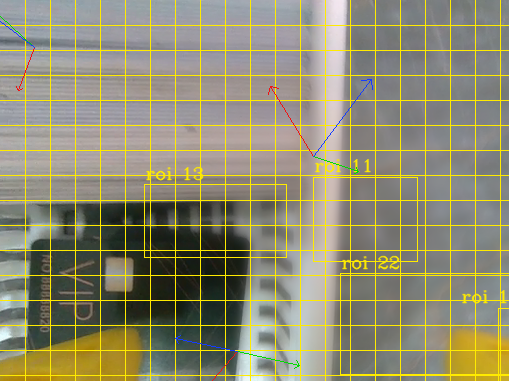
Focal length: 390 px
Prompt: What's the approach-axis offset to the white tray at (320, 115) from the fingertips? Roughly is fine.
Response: about 0.03 m

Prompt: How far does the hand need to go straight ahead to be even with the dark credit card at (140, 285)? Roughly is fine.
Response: about 0.03 m

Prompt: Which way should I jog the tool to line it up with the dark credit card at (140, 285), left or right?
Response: left

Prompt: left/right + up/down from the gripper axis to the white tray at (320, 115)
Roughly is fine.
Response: right by 0.01 m and up by 0.05 m

